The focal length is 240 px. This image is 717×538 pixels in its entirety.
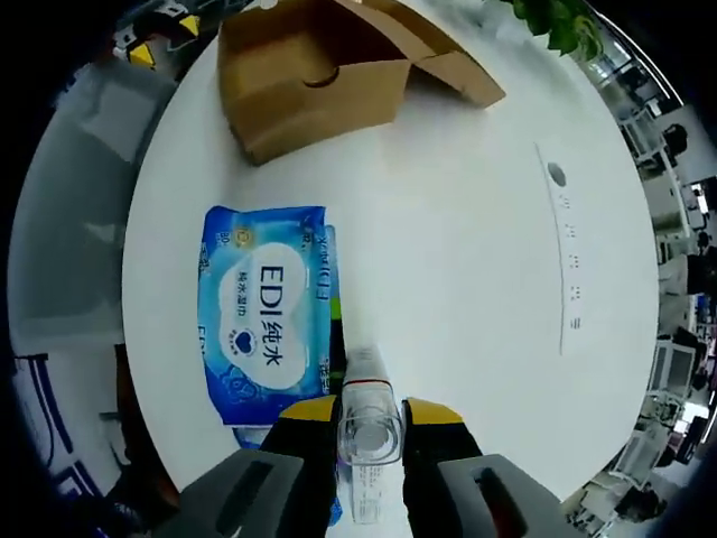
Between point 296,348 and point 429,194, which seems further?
point 429,194

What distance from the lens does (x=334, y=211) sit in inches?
8.04

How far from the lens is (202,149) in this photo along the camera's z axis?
0.190m

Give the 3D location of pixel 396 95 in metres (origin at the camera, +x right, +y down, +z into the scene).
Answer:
(0.025, -0.178, 0.166)

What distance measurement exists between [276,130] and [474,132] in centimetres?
22.3

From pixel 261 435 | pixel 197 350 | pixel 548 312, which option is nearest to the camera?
pixel 261 435

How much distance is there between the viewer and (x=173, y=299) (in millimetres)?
184

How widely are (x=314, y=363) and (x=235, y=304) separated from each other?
75 millimetres

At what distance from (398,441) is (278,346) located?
0.113 metres

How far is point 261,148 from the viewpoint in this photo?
0.174m

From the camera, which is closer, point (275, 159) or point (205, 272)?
point (205, 272)

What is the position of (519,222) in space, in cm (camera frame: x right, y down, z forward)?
(17.0, -7.4, 22.4)

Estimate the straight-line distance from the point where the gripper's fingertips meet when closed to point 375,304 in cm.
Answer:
8.9

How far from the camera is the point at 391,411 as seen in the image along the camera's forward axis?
0.096m

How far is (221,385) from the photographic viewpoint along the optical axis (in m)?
0.154

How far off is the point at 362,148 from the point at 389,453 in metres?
0.244

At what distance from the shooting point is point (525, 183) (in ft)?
0.745

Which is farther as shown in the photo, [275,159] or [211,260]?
[275,159]

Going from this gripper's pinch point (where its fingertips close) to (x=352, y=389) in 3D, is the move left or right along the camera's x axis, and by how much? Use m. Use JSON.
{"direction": "left", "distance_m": 0.020}

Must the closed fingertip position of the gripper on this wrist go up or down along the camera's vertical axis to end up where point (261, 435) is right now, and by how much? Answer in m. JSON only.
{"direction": "down", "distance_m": 0.060}

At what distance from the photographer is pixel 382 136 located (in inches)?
8.30

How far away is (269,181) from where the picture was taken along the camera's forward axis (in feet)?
0.652

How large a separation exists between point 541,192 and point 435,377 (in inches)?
10.41

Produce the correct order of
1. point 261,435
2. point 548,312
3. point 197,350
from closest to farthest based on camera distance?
point 261,435
point 197,350
point 548,312

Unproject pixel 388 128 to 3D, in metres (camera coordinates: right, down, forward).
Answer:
(0.020, -0.170, 0.212)

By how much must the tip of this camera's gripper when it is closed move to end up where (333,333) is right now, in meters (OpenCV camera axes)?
(-0.042, -0.017, 0.070)

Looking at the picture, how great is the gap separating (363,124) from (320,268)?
160 millimetres
